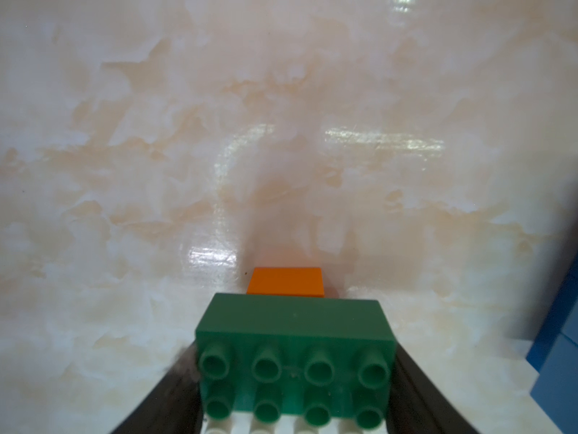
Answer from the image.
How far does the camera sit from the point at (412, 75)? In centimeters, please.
9.3 cm
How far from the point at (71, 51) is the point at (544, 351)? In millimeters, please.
243 mm
